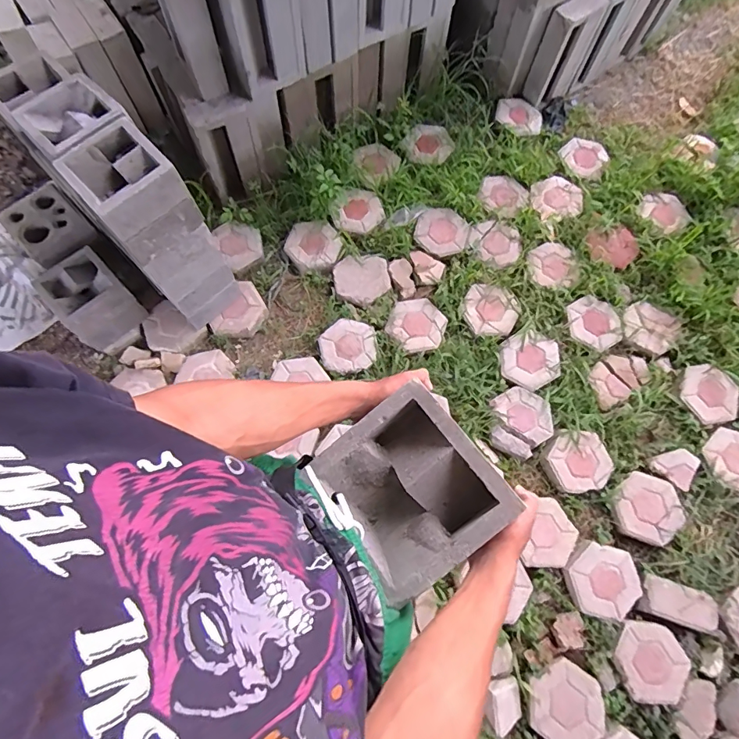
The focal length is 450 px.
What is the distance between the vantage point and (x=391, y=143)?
171.4 cm

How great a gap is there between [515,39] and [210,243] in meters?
1.317

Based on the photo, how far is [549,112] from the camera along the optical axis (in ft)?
5.887

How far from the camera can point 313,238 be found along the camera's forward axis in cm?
161.2

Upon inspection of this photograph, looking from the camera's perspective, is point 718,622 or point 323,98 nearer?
point 718,622

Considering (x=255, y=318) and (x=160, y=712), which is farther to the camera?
(x=255, y=318)

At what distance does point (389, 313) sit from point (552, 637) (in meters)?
1.082

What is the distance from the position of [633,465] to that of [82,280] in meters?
1.770

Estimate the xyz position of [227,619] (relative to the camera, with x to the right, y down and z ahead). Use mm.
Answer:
(-82, 145, 258)

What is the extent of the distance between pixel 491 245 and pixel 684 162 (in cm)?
79.2

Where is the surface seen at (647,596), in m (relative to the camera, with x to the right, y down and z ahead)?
(0.794, 0.649, 1.273)

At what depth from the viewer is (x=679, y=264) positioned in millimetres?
1540

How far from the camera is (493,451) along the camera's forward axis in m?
1.426

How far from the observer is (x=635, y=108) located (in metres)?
1.833

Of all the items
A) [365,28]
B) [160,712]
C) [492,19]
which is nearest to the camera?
[160,712]

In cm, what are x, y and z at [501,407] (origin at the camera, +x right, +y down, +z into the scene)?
(42.5, 12.2, 143.9)

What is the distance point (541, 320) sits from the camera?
1509 mm

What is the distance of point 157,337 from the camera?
1.438 m

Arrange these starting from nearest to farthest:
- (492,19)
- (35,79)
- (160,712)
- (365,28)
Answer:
1. (160,712)
2. (35,79)
3. (365,28)
4. (492,19)

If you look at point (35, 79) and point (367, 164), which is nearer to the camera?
point (35, 79)

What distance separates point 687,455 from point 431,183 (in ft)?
4.080

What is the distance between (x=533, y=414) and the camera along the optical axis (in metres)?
1.426

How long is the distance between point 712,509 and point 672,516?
0.436ft
